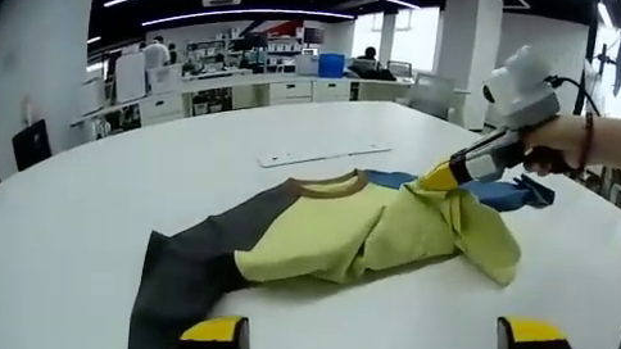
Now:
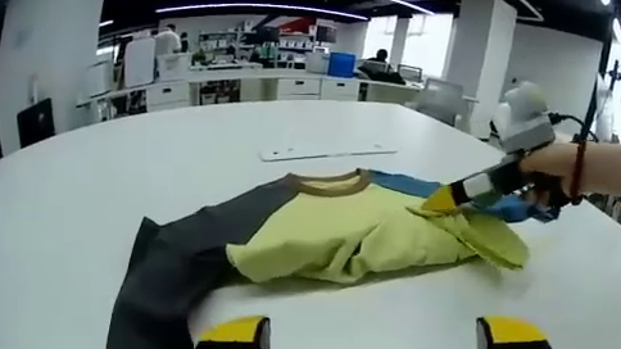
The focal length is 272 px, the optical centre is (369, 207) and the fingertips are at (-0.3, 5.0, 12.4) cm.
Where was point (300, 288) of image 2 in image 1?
[307, 289]
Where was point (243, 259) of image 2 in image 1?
[250, 264]
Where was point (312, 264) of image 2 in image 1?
[317, 266]
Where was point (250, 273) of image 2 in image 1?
[258, 278]
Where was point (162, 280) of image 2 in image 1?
[174, 288]
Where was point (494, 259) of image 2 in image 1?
[492, 250]
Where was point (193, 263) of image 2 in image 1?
[202, 271]
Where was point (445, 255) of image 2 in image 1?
[444, 248]
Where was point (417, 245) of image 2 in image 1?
[417, 241]
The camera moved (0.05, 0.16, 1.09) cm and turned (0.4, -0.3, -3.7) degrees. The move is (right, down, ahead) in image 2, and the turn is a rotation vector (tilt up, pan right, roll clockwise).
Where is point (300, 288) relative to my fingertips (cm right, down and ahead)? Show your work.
In image 1: (307, 289)
Lens distortion: small
With the camera's turn undone = (307, 289) rotated by (-0.4, 0.3, 3.7) degrees = (303, 287)
Disparity in x = 303 - 300 = 3 px, too small to triangulate
Depth ~ 23.0 cm
Right of the camera ~ -6.1 cm
Down from the camera ~ 7.2 cm
Offset = (right, down, depth) - fingertips = (-6.1, 7.2, 23.0) - (-0.3, 5.0, 12.4) = (-5.8, 2.2, 10.6) cm
Between the fingers? no
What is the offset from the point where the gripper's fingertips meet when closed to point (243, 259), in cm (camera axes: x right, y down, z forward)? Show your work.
In image 1: (250, 264)
Lens distortion: too large to triangulate
Depth ~ 20.5 cm
Right of the camera ~ -10.5 cm
Down from the camera ~ 4.4 cm
Offset = (right, down, depth) - fingertips = (-10.5, 4.4, 20.5) - (-0.3, 5.0, 12.4) = (-10.2, -0.6, 8.1) cm
Between the fingers? no
